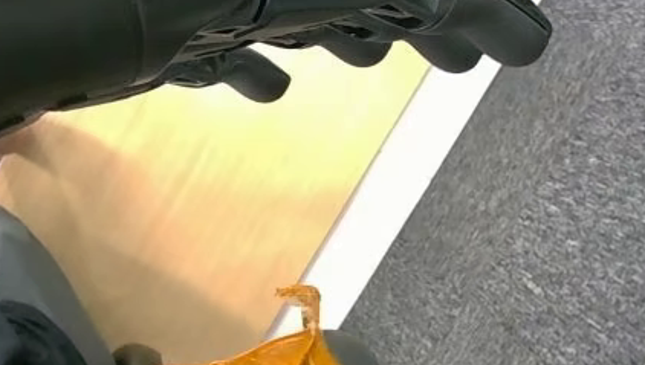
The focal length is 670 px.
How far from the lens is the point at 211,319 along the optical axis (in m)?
0.870

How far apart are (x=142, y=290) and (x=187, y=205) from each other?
13.8 cm

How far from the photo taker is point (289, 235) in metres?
0.824

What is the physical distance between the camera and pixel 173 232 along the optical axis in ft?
2.701

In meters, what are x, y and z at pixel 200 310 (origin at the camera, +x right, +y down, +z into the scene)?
(-0.158, 0.169, 0.865)

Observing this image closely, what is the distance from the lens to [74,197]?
31.97 inches

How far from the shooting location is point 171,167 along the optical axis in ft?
2.592

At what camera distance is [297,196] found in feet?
2.638

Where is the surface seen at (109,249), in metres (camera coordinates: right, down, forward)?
(-0.264, 0.085, 0.835)

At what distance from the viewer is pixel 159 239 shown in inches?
32.57

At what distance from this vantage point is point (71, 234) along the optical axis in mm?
830

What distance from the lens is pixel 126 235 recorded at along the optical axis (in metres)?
0.828

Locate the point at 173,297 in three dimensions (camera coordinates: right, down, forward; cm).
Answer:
(-19.1, 14.9, 85.9)
